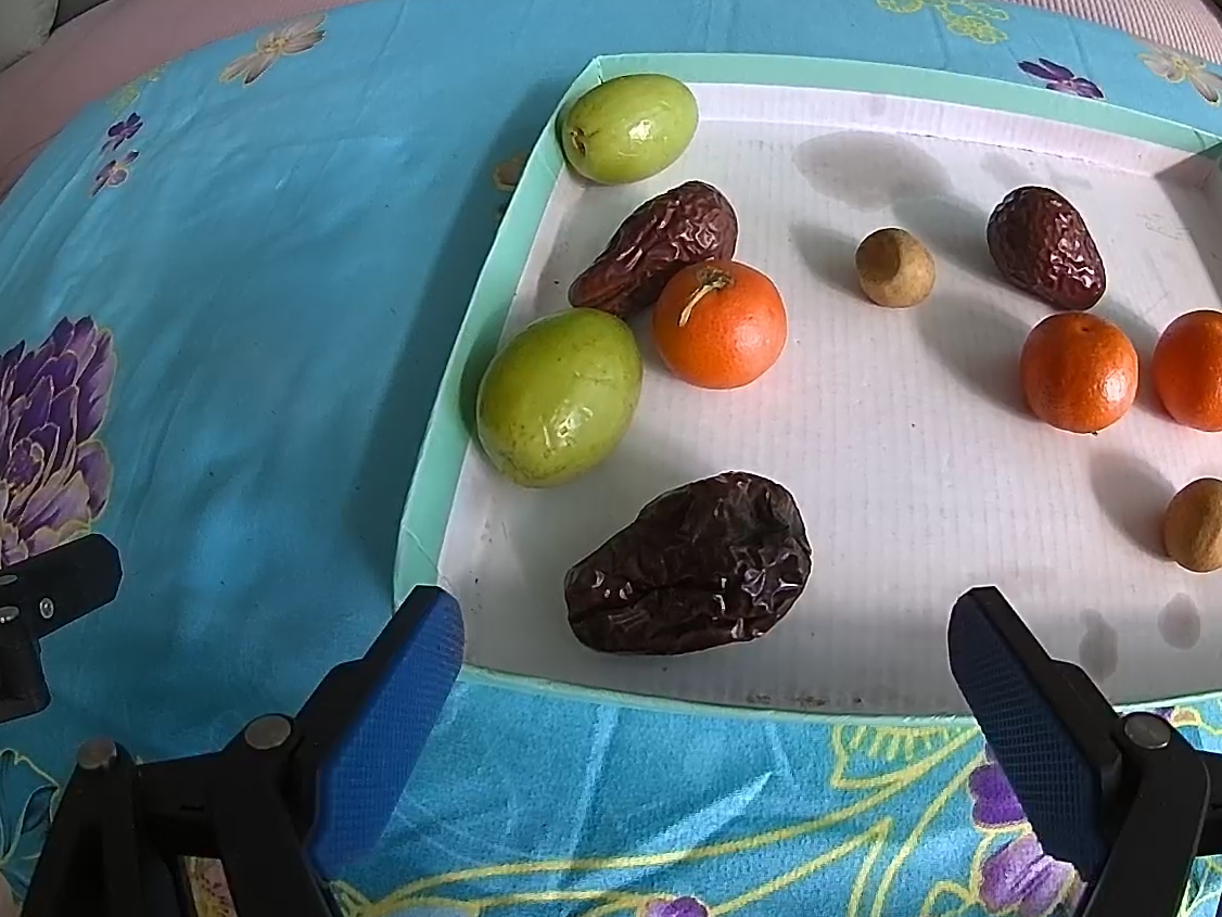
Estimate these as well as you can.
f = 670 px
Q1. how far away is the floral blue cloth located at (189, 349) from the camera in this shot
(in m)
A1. 0.208 meters

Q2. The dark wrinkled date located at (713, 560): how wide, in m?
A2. 0.035 meters

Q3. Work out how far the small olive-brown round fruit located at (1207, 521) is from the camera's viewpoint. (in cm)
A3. 13.9 centimeters

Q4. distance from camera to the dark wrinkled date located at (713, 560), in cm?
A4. 13.3 centimeters

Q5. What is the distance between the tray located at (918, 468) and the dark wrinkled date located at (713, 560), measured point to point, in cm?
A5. 7.1 centimeters

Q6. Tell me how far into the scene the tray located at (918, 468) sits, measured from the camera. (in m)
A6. 0.174 meters

